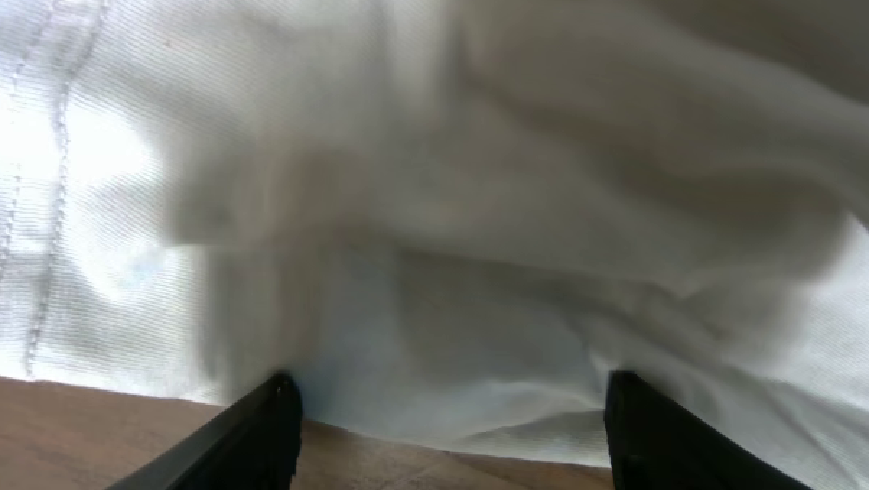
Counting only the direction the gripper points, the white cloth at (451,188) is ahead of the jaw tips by 0.7 cm.
